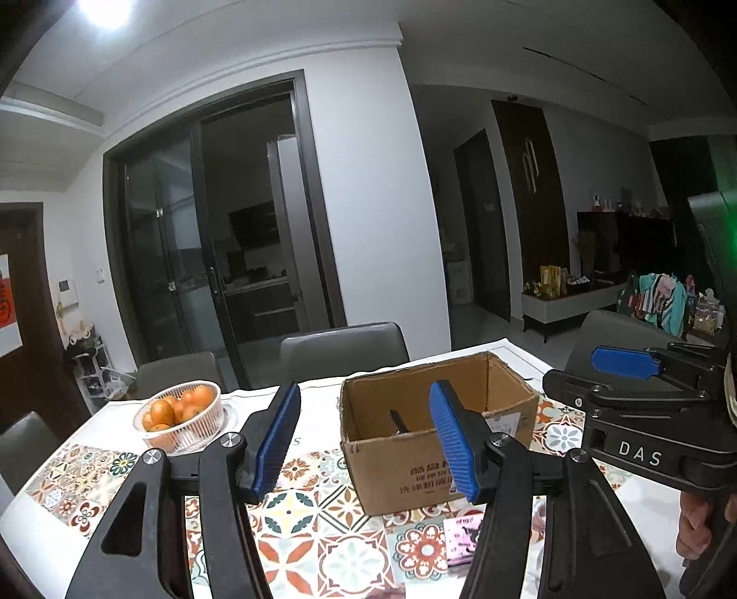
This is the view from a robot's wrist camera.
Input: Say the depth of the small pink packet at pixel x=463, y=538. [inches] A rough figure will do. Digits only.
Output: 9
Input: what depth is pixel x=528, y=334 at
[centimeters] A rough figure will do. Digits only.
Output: 234
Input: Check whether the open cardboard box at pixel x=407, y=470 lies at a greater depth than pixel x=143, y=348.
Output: nope
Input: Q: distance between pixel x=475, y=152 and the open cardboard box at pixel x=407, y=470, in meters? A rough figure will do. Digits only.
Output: 3.27
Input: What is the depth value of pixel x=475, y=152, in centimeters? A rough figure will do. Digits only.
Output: 262
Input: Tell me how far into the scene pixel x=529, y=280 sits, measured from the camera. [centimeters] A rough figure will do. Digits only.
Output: 234
